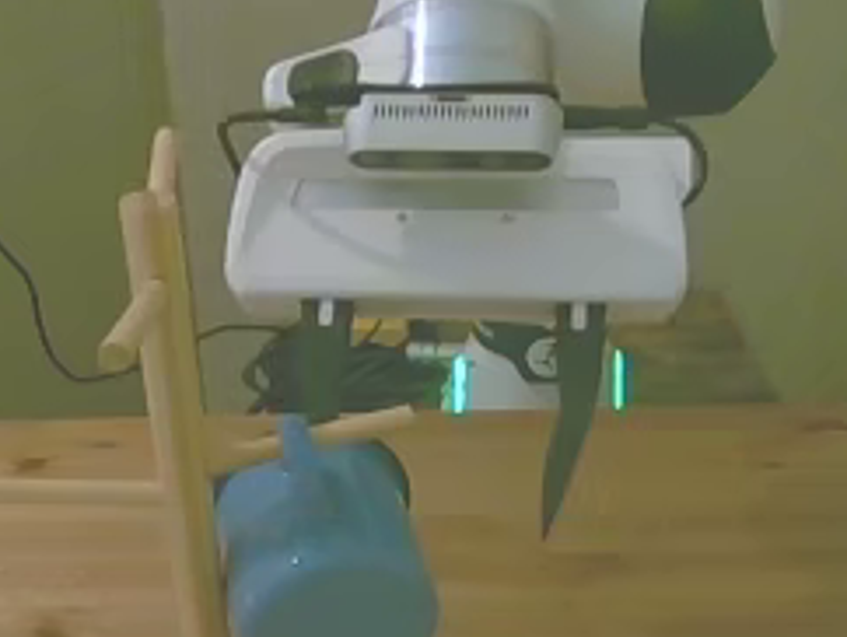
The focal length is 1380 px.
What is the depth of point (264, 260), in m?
0.599
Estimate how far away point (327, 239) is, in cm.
59.8
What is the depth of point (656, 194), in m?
0.585
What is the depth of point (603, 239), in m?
0.584
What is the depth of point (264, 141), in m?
0.602
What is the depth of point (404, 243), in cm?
59.3
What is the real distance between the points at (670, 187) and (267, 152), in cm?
17.4
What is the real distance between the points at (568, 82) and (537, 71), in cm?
9.0
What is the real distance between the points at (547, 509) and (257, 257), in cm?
16.7
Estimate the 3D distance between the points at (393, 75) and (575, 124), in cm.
8.6
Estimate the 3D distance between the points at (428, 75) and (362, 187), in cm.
5.5
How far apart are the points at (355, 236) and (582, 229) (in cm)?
9.7
